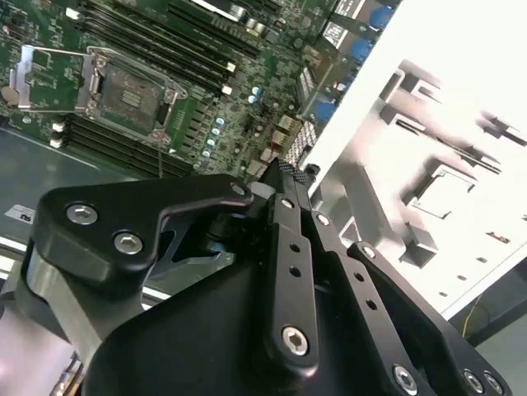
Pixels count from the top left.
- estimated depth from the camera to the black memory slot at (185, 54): 31.1 cm
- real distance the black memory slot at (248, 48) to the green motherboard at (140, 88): 11.6 cm
